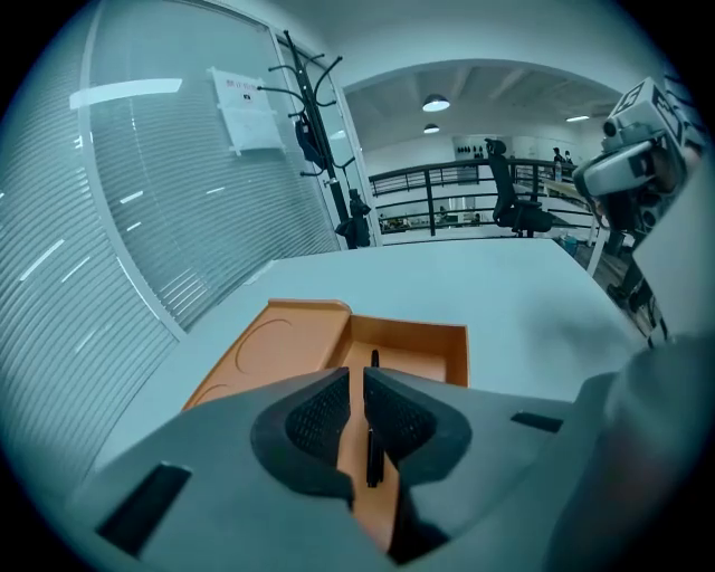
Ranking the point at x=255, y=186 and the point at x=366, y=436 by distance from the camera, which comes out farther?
the point at x=255, y=186

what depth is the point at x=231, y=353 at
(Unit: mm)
180 millimeters

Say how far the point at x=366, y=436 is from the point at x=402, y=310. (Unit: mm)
186 millimeters

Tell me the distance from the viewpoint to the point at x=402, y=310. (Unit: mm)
269 millimeters

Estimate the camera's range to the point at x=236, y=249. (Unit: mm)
580 millimeters

